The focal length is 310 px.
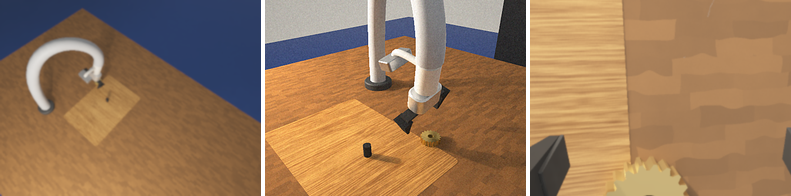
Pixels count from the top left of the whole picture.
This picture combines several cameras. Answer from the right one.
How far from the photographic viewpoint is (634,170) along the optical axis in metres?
0.164

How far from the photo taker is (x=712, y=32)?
0.169m

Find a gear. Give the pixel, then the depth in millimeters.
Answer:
[642, 185], 161 millimeters

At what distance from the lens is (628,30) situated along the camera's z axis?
0.161m

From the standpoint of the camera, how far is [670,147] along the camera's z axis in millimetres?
175

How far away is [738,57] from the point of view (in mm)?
175

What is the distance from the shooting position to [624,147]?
170 millimetres

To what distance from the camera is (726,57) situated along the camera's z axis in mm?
173

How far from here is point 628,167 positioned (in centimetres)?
16.2

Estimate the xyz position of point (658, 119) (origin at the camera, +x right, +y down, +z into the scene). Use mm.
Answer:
(-1, 12, 171)
